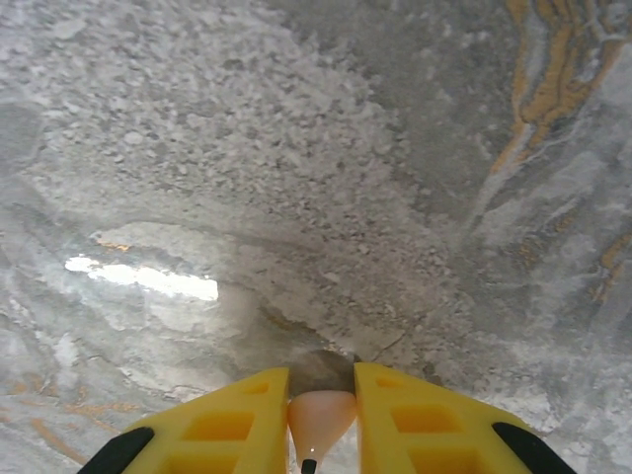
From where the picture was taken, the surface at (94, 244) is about 8 cm away.
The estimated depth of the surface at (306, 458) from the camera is 9 cm.
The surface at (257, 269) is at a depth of 8 cm.
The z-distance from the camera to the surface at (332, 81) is 7 cm.
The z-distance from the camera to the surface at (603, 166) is 7 cm.
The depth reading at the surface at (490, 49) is 7 cm.
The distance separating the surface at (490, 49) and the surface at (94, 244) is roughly 9 cm.
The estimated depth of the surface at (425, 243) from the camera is 8 cm.
